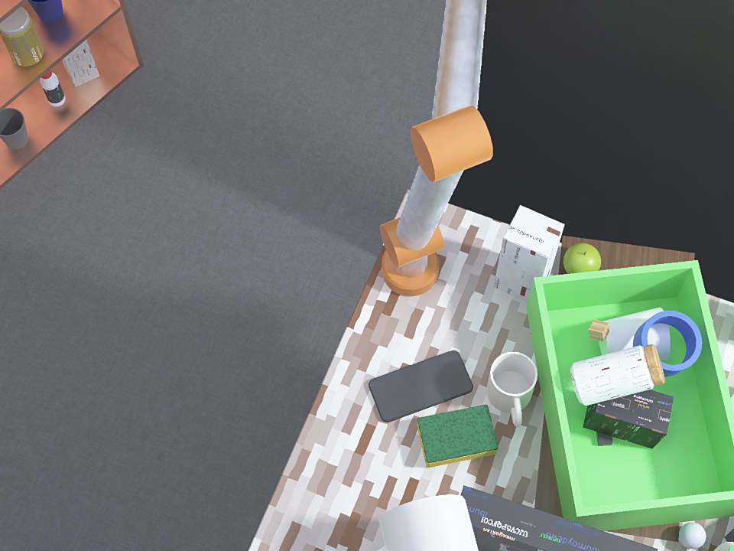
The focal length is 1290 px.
- the sponge at (457, 435) depth (from camera): 2.0 meters
- measured depth of the ball at (692, 536): 1.9 meters
- camera range to the jar at (617, 374): 1.9 meters
- range to the spot at pixel (564, 298): 2.1 meters
- the spot at pixel (569, 231) depth estimate: 2.6 meters
